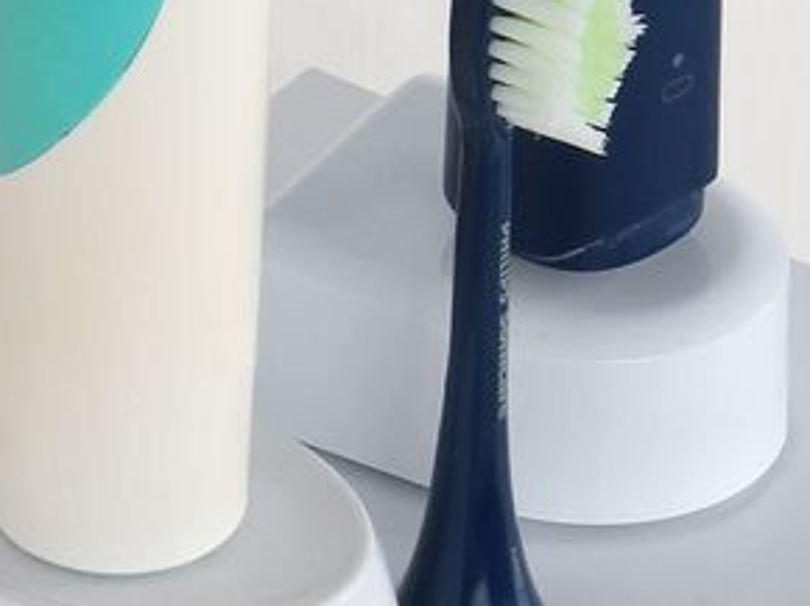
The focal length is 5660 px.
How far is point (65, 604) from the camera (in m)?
0.565
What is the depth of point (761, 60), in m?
0.786
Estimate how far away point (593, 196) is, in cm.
61.0
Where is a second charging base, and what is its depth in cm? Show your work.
Position in the image: (576, 342)
Opposite edges: (263, 269), (789, 409)
Apparent size = sqrt((789 - 263)^2 + (409 - 269)^2) = 544 px
True size ≈ 5.9 cm
Depth = focal length * true size / apparent size = 5660 * 5.9 / 544 = 61.4 cm
